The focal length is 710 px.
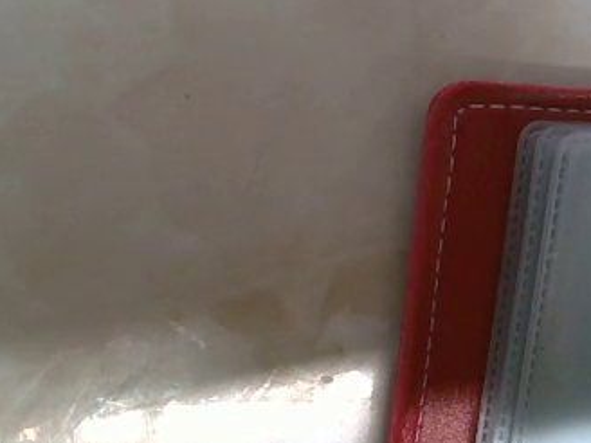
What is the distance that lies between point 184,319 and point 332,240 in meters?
0.024

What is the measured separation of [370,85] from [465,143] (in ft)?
0.050

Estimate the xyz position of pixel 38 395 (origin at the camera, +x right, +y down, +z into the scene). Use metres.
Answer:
(-0.036, 0.024, 0.101)

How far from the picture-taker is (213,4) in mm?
91

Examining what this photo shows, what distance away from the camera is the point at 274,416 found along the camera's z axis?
0.109m

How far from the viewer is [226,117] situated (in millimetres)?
95

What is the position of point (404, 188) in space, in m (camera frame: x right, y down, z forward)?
(0.016, -0.005, 0.103)

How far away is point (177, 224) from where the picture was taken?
0.098m

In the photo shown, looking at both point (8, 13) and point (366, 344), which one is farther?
point (366, 344)

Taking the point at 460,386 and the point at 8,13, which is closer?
the point at 8,13

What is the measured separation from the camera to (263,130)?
0.316 ft

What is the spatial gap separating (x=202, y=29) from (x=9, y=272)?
41mm

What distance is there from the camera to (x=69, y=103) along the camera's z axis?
91mm

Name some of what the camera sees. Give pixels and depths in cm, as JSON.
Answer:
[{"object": "card holder", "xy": [431, 330], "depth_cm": 10.4}]

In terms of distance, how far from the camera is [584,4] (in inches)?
3.92

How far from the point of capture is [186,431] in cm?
10.7
